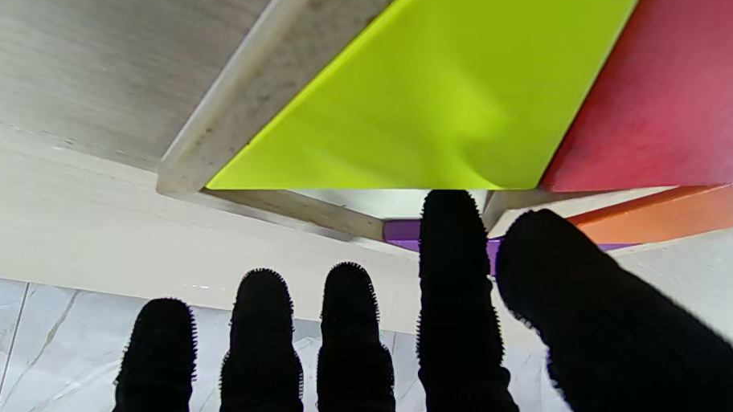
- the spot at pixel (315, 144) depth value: 9.5 cm
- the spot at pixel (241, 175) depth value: 11.6 cm
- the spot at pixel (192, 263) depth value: 26.6 cm
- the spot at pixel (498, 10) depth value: 5.9 cm
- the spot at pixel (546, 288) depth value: 7.3 cm
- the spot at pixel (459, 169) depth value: 9.8 cm
